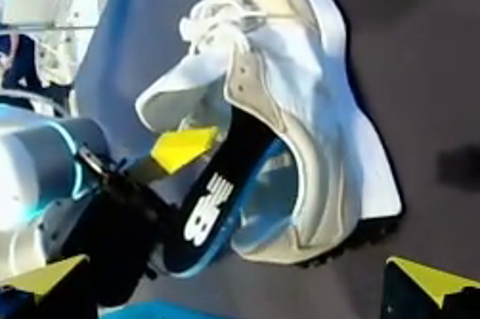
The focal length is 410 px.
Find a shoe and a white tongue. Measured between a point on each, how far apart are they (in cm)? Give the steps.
Shoe: pixel (262, 69), depth: about 27.1 cm
White tongue: pixel (180, 88), depth: about 25.4 cm
Difference in the image plane: about 5.5 cm
Depth difference = 27.1 - 25.4 = 1.7 cm
Total distance = sqrt(difference in the image plane^2 + depth difference^2) = sqrt(5.5^2 + 1.7^2) = 5.8 cm
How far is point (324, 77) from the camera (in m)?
0.289
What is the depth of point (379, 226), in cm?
30.2
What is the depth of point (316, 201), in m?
0.253
